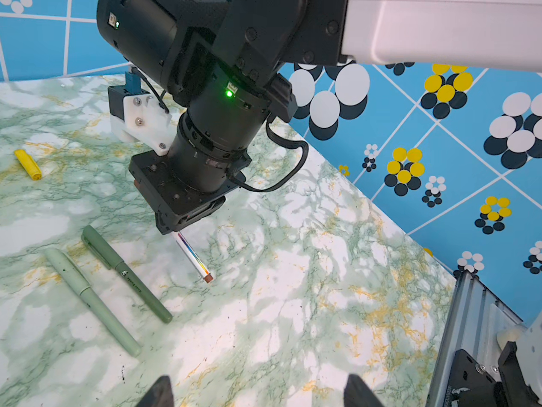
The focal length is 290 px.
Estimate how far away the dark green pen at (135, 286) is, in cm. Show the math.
Actual span ~ 13.7 cm
Edge pixels: (83, 230), (169, 322)
Span in the image = sqrt((169 - 83)**2 + (322 - 230)**2) = 126 px
Depth = focal length * actual span / span in the image = 290 * 13.7 / 126 = 31.5 cm
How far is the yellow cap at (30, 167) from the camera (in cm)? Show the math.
Actual span ~ 4.5 cm
Edge pixels: (18, 150), (40, 179)
Span in the image = sqrt((40 - 18)**2 + (179 - 150)**2) = 36 px
Depth = focal length * actual span / span in the image = 290 * 4.5 / 36 = 36.2 cm
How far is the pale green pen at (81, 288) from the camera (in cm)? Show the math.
Actual span ~ 13.6 cm
Edge pixels: (50, 248), (136, 356)
Span in the image = sqrt((136 - 50)**2 + (356 - 248)**2) = 138 px
Depth = focal length * actual span / span in the image = 290 * 13.6 / 138 = 28.6 cm
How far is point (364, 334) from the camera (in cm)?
40.5
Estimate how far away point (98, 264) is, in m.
0.316
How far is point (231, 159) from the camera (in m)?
0.235
